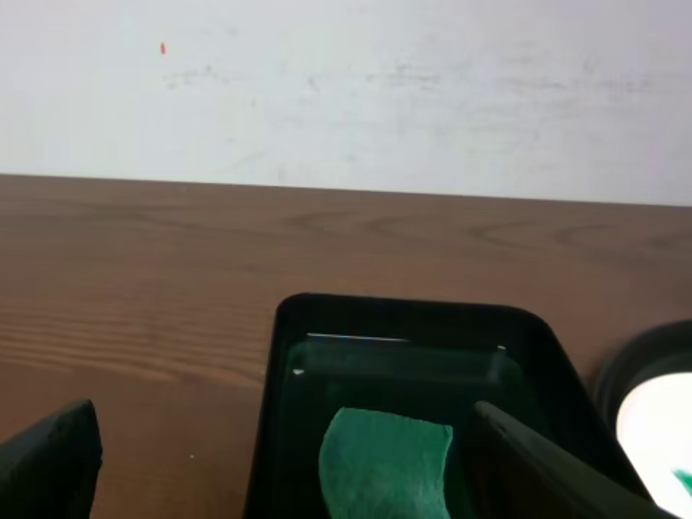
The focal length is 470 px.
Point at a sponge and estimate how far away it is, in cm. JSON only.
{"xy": [382, 462], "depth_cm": 23.1}
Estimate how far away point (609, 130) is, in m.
0.520
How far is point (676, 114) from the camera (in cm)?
50.4
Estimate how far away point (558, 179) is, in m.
0.555
